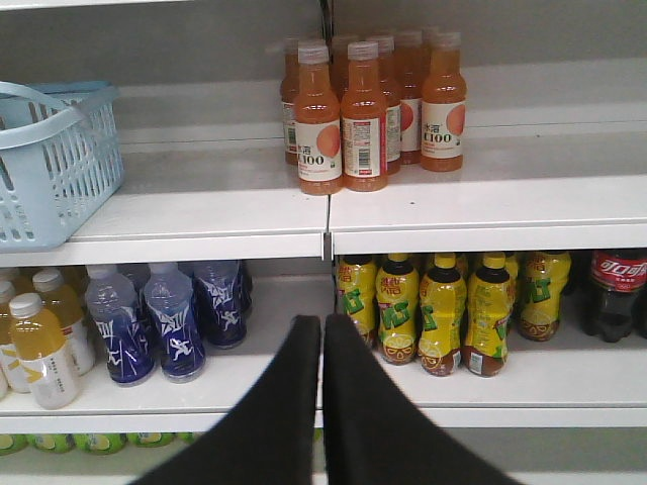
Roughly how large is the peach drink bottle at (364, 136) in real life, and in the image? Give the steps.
True size ≈ 19.7 cm
Opposite edges: (364, 41), (364, 191)
Apparent size = 191 − 41 = 150 px
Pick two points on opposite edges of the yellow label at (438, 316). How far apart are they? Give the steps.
True size ≈ 5.4 cm
Opposite edges: (423, 315), (460, 319)
Apparent size = √((460 − 423)² + (319 − 315)²) = 37 px
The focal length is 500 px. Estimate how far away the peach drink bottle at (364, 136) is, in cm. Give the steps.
Depth = focal length × true size / apparent size = 500 × 19.7 / 150 = 65.7 cm
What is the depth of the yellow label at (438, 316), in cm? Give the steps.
Depth = focal length × true size / apparent size = 500 × 5.4 / 37 = 73.0 cm
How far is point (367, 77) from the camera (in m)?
0.653
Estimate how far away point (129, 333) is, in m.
0.778
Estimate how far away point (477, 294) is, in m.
0.723
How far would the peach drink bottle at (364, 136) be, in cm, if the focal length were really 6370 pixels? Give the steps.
Depth = focal length × true size / apparent size = 6370 × 19.7 / 150 = 836.6 cm
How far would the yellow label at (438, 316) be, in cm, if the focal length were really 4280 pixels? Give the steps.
Depth = focal length × true size / apparent size = 4280 × 5.4 / 37 = 624.6 cm
